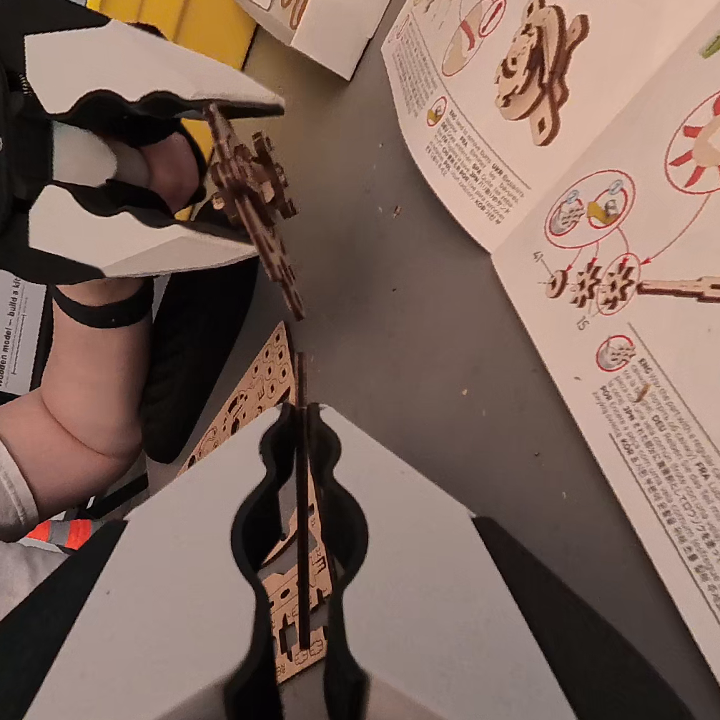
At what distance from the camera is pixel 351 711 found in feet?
0.215

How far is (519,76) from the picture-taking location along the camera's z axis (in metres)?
0.179

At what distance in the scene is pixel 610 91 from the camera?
0.540ft

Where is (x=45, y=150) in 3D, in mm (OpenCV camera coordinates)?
(-127, -80, 236)

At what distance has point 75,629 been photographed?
2.67 inches

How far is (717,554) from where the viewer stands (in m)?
0.111

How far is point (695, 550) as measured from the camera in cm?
11.4

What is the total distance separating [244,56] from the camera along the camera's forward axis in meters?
0.464

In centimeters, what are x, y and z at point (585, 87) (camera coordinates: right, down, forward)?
(5.5, -6.6, 16.7)

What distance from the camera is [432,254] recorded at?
0.214 metres

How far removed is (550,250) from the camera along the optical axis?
16.7 cm

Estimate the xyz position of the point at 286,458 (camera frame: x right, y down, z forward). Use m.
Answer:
(-0.017, 0.023, 0.123)
